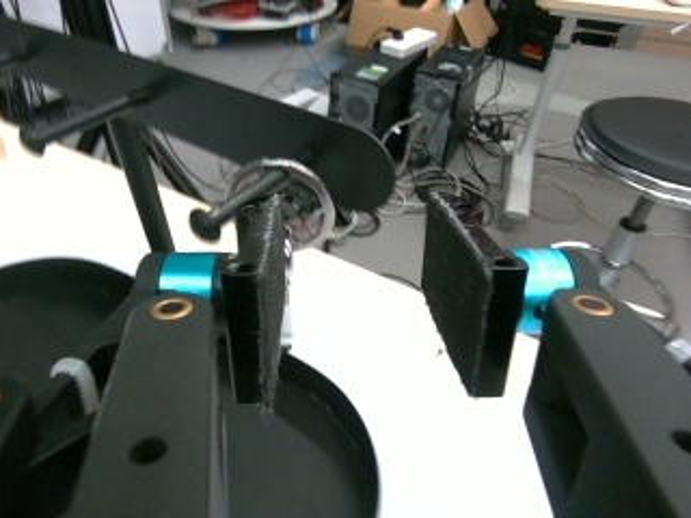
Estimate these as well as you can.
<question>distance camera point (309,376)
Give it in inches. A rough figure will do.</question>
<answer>Close to 10 in.</answer>
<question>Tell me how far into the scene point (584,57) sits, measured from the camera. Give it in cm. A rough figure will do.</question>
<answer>146 cm or so.</answer>
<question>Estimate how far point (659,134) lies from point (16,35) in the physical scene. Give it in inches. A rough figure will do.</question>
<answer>About 35 in apart.</answer>
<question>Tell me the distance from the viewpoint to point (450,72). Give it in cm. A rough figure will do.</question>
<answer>Estimated at 150 cm.</answer>
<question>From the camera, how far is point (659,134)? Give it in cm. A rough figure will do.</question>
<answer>Looks like 78 cm.</answer>
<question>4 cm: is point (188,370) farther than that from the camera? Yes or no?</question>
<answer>Yes</answer>
